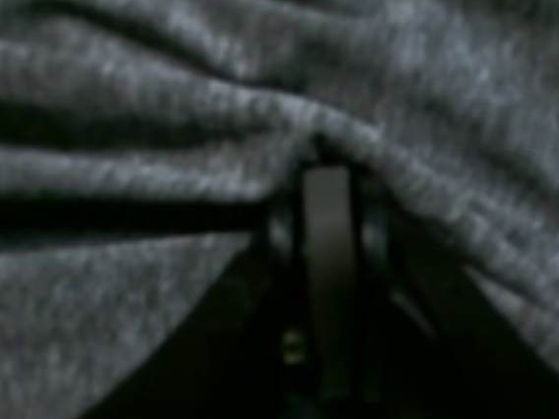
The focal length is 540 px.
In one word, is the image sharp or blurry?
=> Blurry
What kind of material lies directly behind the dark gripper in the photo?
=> Grey fabric
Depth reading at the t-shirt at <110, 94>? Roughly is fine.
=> It's roughly 11 centimeters from the lens.
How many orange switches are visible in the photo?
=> None
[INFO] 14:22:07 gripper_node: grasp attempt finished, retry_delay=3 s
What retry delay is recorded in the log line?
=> 3 s
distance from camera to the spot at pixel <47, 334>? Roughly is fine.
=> Roughly 11 centimeters from the viewpoint.
